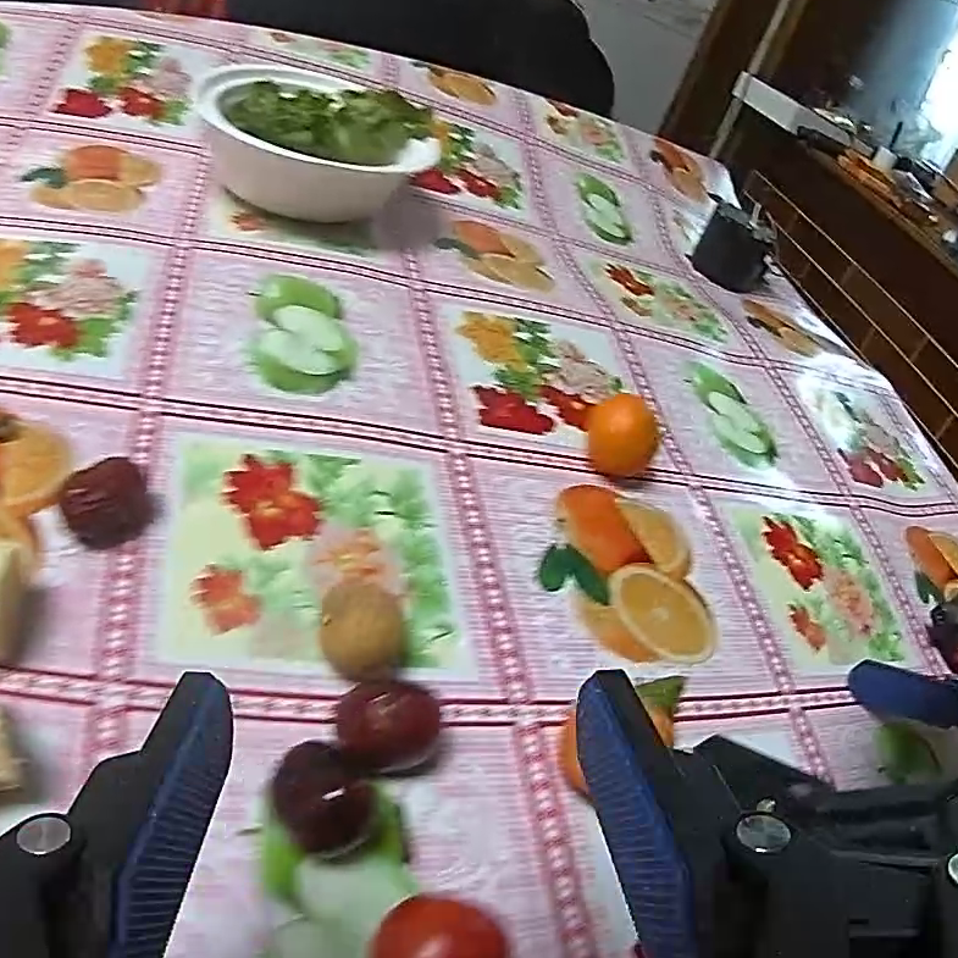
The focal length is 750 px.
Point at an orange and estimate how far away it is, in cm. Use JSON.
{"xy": [625, 432], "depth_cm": 31.9}
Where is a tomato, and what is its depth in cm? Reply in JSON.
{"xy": [436, 950], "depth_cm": 14.3}
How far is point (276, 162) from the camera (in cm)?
35.3
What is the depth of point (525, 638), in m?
0.250
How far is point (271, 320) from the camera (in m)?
0.334
